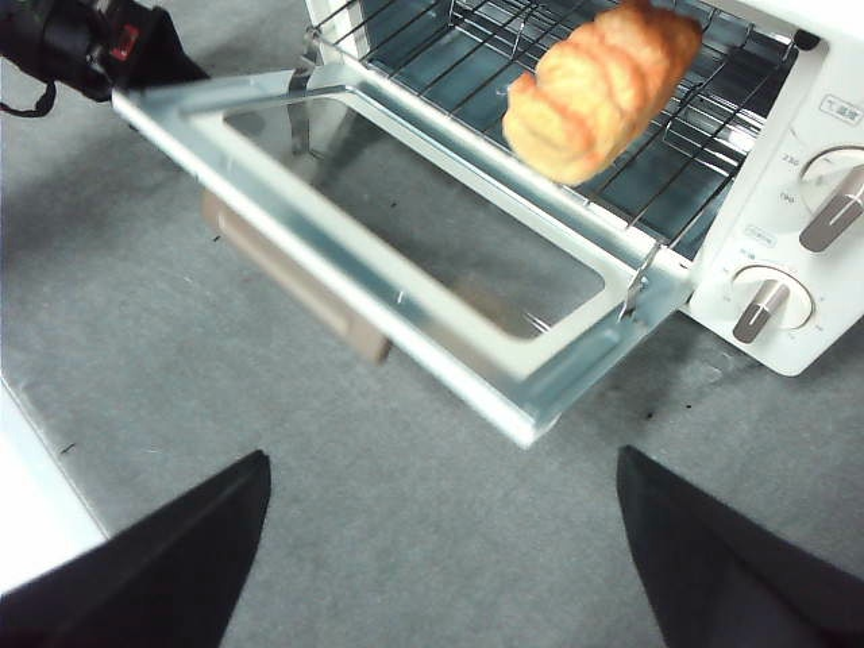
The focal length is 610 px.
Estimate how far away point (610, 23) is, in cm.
29.3
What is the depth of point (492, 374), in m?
0.25
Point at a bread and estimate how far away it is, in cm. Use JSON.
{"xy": [601, 89], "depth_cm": 29.0}
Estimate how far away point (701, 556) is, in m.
0.09
